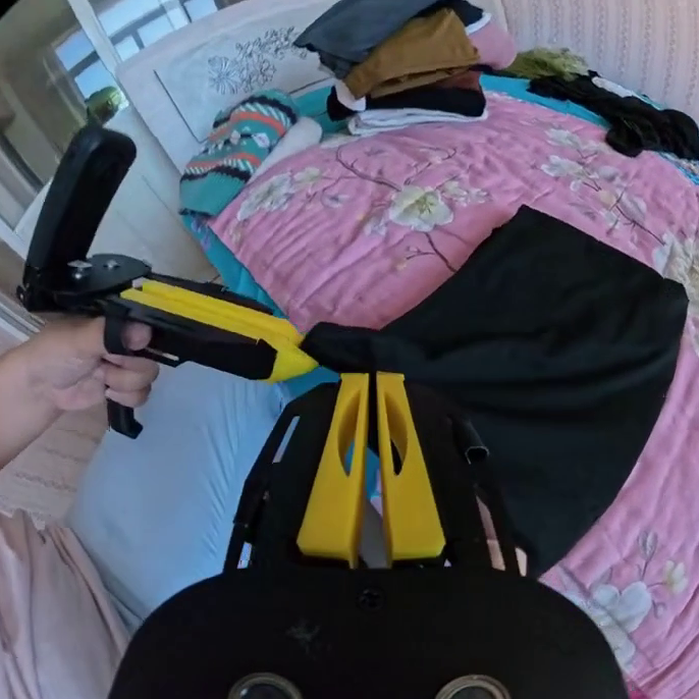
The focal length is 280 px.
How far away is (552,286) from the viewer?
0.780 feet

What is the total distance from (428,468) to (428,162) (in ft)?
1.57

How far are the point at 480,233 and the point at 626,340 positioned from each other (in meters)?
0.20

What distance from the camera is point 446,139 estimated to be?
1.429 feet

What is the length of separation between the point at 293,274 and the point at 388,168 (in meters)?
0.24

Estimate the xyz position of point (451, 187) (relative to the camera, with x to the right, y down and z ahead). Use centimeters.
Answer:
(13.8, -23.0, 35.2)

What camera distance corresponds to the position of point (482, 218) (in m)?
0.32

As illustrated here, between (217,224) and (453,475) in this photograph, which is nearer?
(453,475)

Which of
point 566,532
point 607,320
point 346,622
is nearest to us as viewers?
point 346,622

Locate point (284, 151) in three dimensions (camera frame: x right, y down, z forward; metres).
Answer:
(-0.146, -0.432, 0.539)

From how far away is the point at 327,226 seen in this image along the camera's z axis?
388 millimetres

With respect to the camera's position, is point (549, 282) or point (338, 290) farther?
point (338, 290)

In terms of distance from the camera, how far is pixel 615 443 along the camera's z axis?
157mm

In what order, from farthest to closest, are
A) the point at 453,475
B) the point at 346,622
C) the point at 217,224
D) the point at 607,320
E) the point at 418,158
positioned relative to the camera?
the point at 217,224
the point at 418,158
the point at 607,320
the point at 453,475
the point at 346,622

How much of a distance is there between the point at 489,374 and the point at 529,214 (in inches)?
8.56

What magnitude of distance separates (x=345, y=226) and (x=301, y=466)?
0.36 metres

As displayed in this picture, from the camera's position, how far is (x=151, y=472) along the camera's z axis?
0.795 feet

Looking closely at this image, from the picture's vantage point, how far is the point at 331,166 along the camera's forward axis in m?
0.46

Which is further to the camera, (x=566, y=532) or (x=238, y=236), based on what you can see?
(x=238, y=236)

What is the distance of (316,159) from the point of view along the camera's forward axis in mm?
493

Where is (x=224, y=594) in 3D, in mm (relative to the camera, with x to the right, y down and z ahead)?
(-26, 47, 40)

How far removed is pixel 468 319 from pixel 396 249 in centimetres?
13.3

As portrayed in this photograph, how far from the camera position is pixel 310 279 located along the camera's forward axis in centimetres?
35.3
